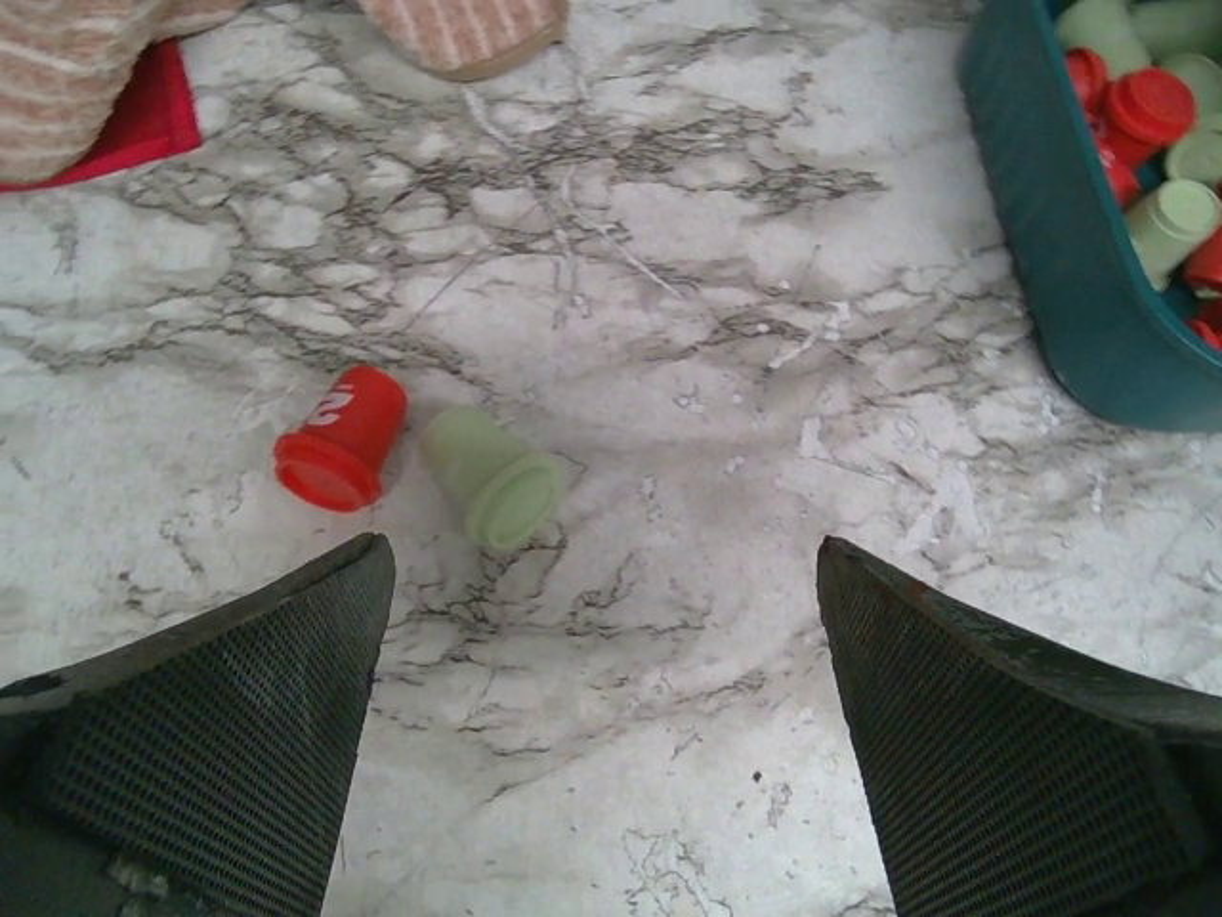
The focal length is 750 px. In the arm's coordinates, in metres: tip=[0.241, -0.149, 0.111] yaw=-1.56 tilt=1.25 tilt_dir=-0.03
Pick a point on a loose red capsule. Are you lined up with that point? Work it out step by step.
Loose red capsule: at (344, 440)
Spot straight below the gripper: (557, 632)
Offset right in the image ≈ -0.069 m
Offset up in the image ≈ 0.054 m
Image right, in the arm's axes = (cos(yaw), sin(yaw)) = (cos(-1.56), sin(-1.56)) = (0.011, -1.000)
Image up, in the arm's axes = (-sin(yaw), cos(yaw)) = (1.000, 0.011)
Move = offset right × image right + offset up × image up = -0.069 × (0.011, -1.000) + 0.054 × (1.000, 0.011) = (0.053, 0.070) m
Target = tip + move = (0.241, -0.149) + (0.053, 0.070) = (0.294, -0.079) m
Distance to move = √(0.053² + 0.070²) = 0.088 m
Lined up (within 0.02 m)? 0.088 ≥ 0.02, so no
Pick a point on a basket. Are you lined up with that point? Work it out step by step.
Basket: at (1070, 268)
Spot straight below the gripper: (557, 632)
Offset right in the image ≈ 0.186 m
Offset up in the image ≈ 0.129 m
Image right, in the arm's axes = (cos(yaw), sin(yaw)) = (cos(-1.56), sin(-1.56)) = (0.011, -1.000)
Image up, in the arm's axes = (-sin(yaw), cos(yaw)) = (1.000, 0.011)
Move = offset right × image right + offset up × image up = 0.186 × (0.011, -1.000) + 0.129 × (1.000, 0.011) = (0.131, -0.185) m
Target = tip + move = (0.241, -0.149) + (0.131, -0.185) = (0.372, -0.334) m
Distance to move = √(0.131² + (-0.185)²) = 0.227 m
Lined up (within 0.02 m)? 0.227 ≥ 0.02, so no
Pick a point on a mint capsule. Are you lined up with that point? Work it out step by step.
Mint capsule: at (493, 478)
Spot straight below the gripper: (557, 632)
Offset right in the image ≈ -0.023 m
Offset up in the image ≈ 0.041 m
Image right, in the arm's axes = (cos(yaw), sin(yaw)) = (cos(-1.56), sin(-1.56)) = (0.011, -1.000)
Image up, in the arm's axes = (-sin(yaw), cos(yaw)) = (1.000, 0.011)
Move = offset right × image right + offset up × image up = -0.023 × (0.011, -1.000) + 0.041 × (1.000, 0.011) = (0.041, 0.023) m
Target = tip + move = (0.241, -0.149) + (0.041, 0.023) = (0.282, -0.126) m
Distance to move = √(0.041² + 0.023²) = 0.047 m
Lined up (within 0.02 m)? 0.047 ≥ 0.02, so no
